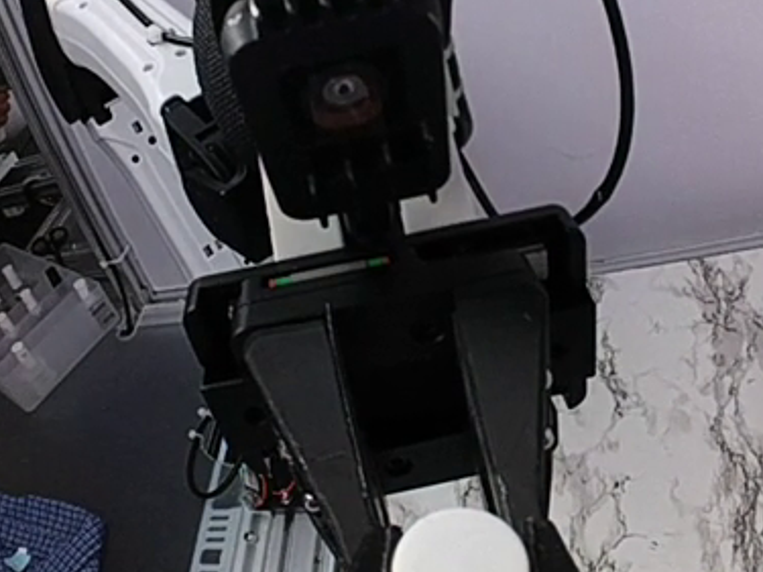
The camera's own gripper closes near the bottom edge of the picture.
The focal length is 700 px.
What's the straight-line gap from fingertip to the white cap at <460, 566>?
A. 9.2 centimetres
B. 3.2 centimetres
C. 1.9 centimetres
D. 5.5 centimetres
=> C.
